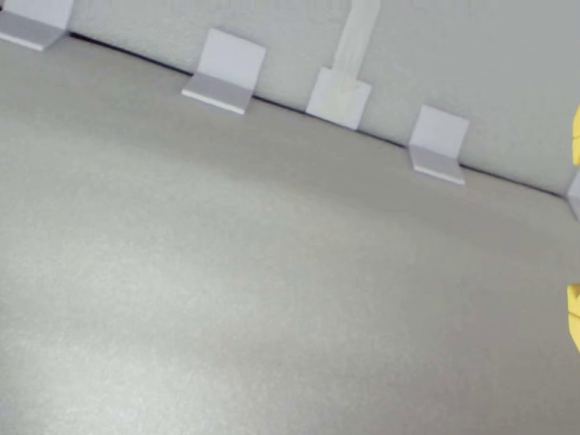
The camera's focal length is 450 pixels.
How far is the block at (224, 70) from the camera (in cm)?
55.3
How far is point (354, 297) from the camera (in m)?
0.452
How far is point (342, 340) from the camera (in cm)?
42.5
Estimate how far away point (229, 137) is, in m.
0.517
